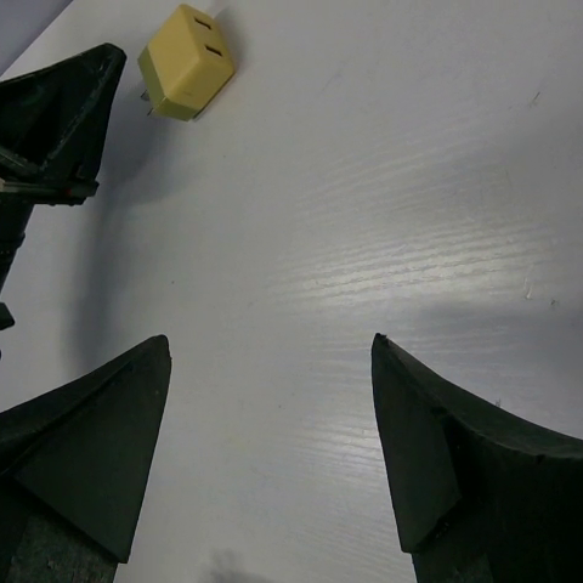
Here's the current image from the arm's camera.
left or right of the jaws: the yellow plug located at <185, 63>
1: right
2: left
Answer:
2
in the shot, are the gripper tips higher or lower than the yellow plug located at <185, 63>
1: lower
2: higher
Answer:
1
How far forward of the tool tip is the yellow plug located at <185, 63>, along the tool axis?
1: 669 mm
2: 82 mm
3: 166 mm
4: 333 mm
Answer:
3
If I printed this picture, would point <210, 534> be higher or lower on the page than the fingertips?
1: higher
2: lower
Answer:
2
